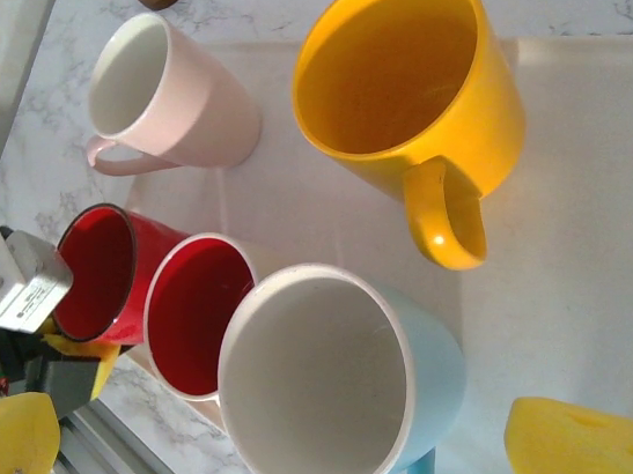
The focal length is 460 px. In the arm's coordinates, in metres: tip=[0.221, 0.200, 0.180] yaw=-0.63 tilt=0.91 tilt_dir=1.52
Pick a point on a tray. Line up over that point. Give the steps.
Tray: at (550, 319)
Spot straight below the gripper: (434, 399)
Error right in the image ≈ 0.036 m
Error up in the image ≈ 0.034 m
Image right, in the arm's axes = (cos(yaw), sin(yaw)) = (cos(-0.63), sin(-0.63)) = (0.808, -0.589)
Image up, in the arm's axes = (-sin(yaw), cos(yaw)) = (0.589, 0.808)
Move = error right × image right + error up × image up = 0.036 × (0.808, -0.589) + 0.034 × (0.589, 0.808) = (0.049, 0.006) m
Goal = tip + move = (0.221, 0.200) + (0.049, 0.006) = (0.270, 0.206) m
Length of the move = √(0.049² + 0.006²) = 0.049 m
Lined up before the move (within 0.02 m)? 0.049 ≥ 0.02, so no
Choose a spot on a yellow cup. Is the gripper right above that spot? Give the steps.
Yellow cup: at (406, 95)
Spot straight below the gripper: (434, 399)
Error right in the image ≈ -0.014 m
Error up in the image ≈ 0.162 m
Image right, in the arm's axes = (cos(yaw), sin(yaw)) = (cos(-0.63), sin(-0.63)) = (0.808, -0.589)
Image up, in the arm's axes = (-sin(yaw), cos(yaw)) = (0.589, 0.808)
Move = error right × image right + error up × image up = -0.014 × (0.808, -0.589) + 0.162 × (0.589, 0.808) = (0.084, 0.139) m
Goal = tip + move = (0.221, 0.200) + (0.084, 0.139) = (0.305, 0.339) m
Length of the move = √(0.084² + 0.139²) = 0.162 m
Lined up (within 0.02 m)? 0.162 ≥ 0.02, so no
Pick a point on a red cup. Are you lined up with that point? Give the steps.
Red cup: at (112, 247)
Spot straight below the gripper: (434, 399)
Error right in the image ≈ -0.214 m
Error up in the image ≈ 0.094 m
Image right, in the arm's axes = (cos(yaw), sin(yaw)) = (cos(-0.63), sin(-0.63)) = (0.808, -0.589)
Image up, in the arm's axes = (-sin(yaw), cos(yaw)) = (0.589, 0.808)
Move = error right × image right + error up × image up = -0.214 × (0.808, -0.589) + 0.094 × (0.589, 0.808) = (-0.118, 0.202) m
Goal = tip + move = (0.221, 0.200) + (-0.118, 0.202) = (0.103, 0.402) m
Length of the move = √((-0.118)² + 0.202²) = 0.234 m
Lined up (within 0.02 m)? 0.234 ≥ 0.02, so no
